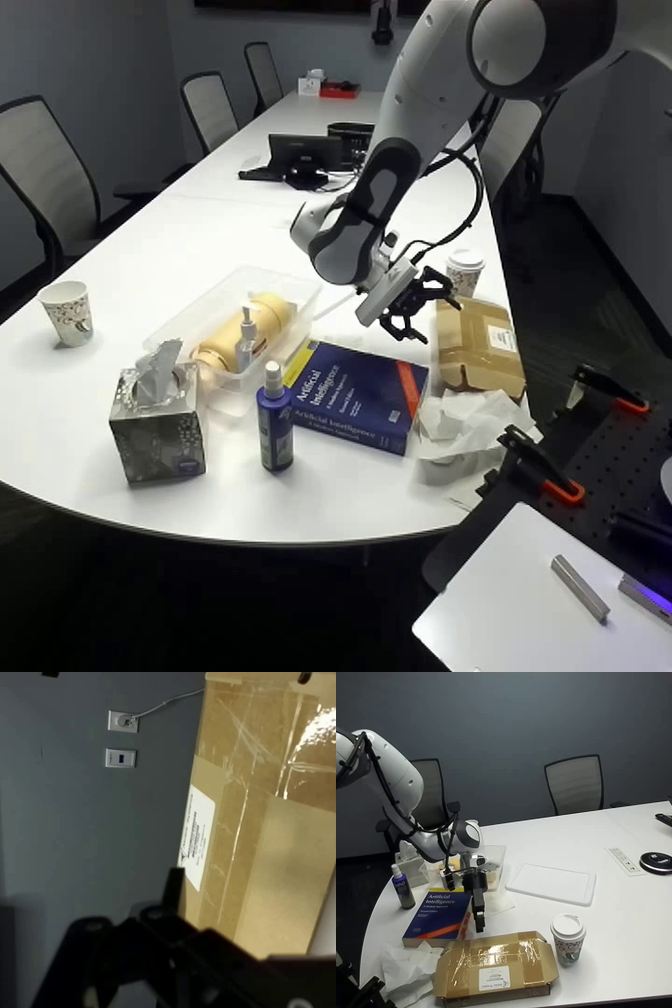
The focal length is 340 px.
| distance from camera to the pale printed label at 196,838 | 26 centimeters |
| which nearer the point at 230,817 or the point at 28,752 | the point at 230,817 |
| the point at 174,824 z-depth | 158 centimeters |
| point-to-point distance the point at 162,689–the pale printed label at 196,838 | 119 centimeters |
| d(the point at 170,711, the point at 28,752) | 54 centimeters |
